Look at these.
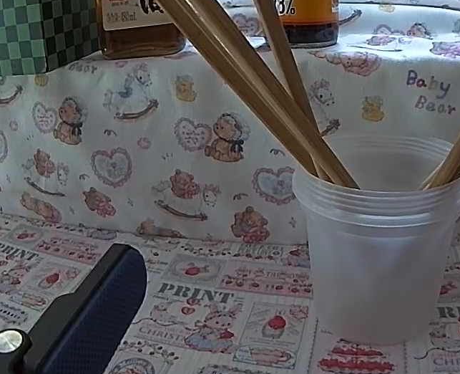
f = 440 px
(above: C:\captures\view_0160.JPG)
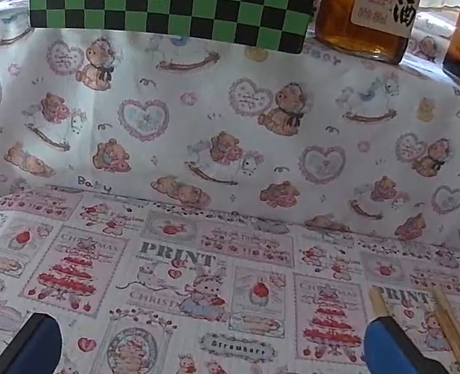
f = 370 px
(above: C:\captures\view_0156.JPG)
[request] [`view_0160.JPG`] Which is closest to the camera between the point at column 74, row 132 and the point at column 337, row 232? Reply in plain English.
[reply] The point at column 337, row 232 is in front.
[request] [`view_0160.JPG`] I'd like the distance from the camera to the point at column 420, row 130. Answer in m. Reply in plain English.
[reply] Roughly 0.278 metres.
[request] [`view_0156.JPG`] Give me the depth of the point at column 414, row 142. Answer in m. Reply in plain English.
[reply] Roughly 0.266 metres from the viewpoint.
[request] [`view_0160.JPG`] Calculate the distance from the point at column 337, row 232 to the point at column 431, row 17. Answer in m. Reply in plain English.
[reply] Around 0.252 metres, point to point.
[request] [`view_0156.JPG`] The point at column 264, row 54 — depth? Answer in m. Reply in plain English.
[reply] It's roughly 0.234 metres from the lens.
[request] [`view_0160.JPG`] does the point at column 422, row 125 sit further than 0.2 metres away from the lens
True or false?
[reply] True
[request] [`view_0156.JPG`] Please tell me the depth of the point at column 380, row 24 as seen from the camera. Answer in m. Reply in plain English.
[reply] It's roughly 0.233 metres from the lens.
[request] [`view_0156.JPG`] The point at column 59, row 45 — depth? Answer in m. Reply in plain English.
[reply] Its depth is about 0.229 metres.
